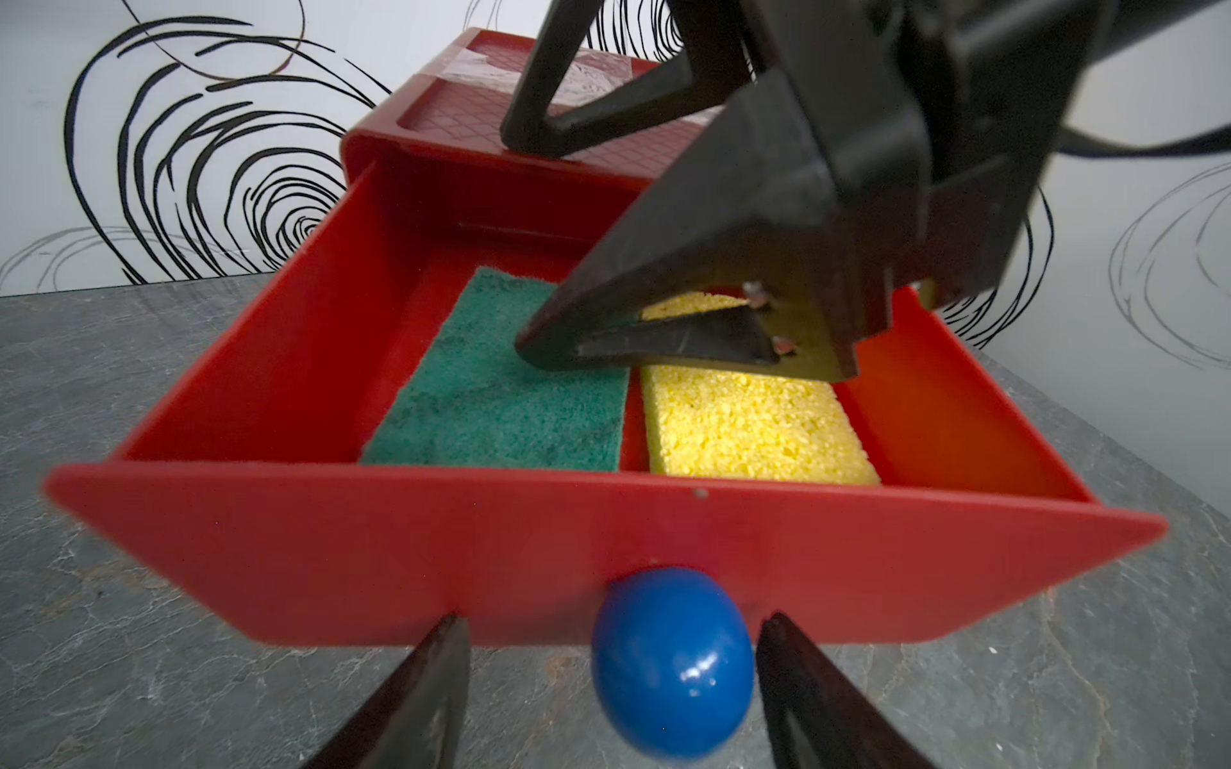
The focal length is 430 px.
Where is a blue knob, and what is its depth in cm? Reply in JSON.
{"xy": [669, 647], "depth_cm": 7.4}
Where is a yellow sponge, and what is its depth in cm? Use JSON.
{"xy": [728, 425], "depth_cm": 13.4}
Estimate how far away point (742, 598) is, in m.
0.100
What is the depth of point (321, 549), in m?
0.076
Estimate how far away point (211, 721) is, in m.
0.202
